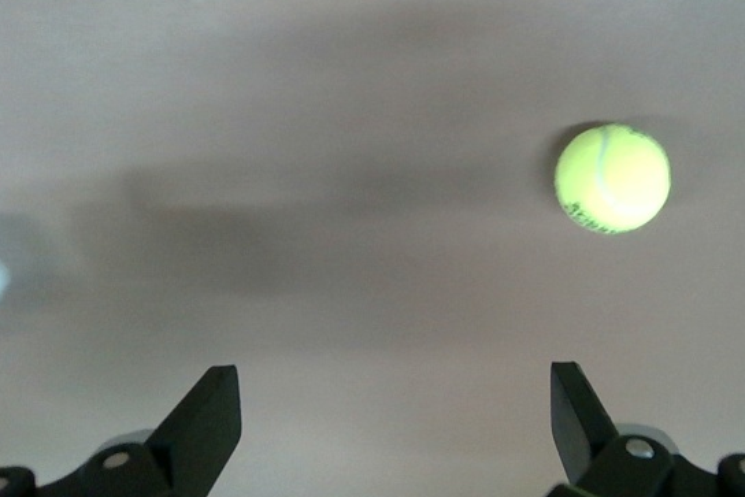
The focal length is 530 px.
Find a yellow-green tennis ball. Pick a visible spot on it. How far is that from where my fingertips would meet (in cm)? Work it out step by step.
Where the fingertips would meet: at (395, 373), depth ≈ 16.4 cm
Yellow-green tennis ball: at (614, 170), depth ≈ 30.5 cm
Forward = object depth - fingertip depth = 30.5 - 16.4 = 14.1 cm
Right of the fingertips ≈ 11.6 cm
Down from the fingertips ≈ -6.5 cm
Distance = √(forward² + right² + down²) = √(14.1² + 11.6² + (-6.5)²) = 19.4 cm
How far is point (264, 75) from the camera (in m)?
0.379
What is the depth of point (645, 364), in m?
0.408
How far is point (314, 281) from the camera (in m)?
0.435
